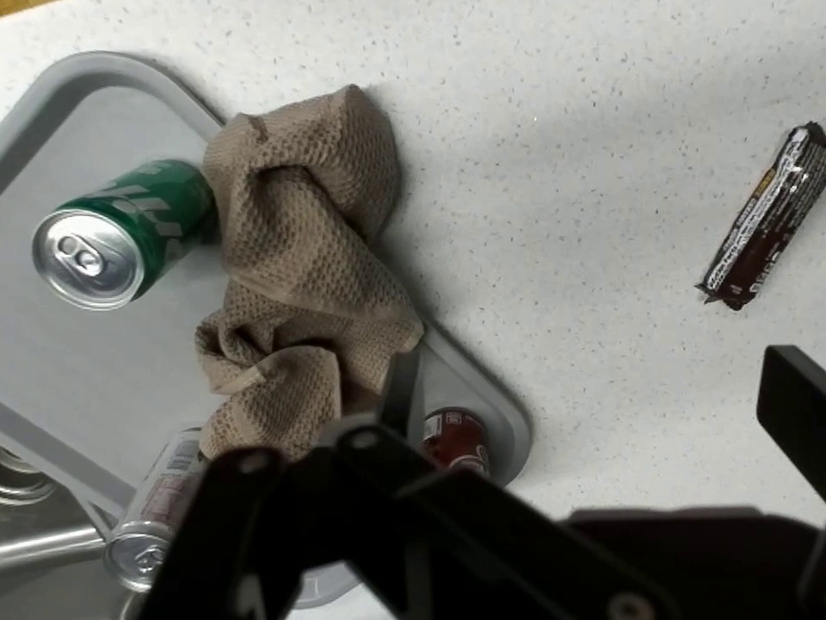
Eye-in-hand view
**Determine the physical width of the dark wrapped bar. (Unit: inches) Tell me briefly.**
The dark wrapped bar: about 1.4 inches.

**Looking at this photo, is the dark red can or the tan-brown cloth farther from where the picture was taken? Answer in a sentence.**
I'd go with the dark red can.

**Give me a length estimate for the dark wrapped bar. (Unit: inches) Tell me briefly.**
Roughly 4.8 inches at its longest.

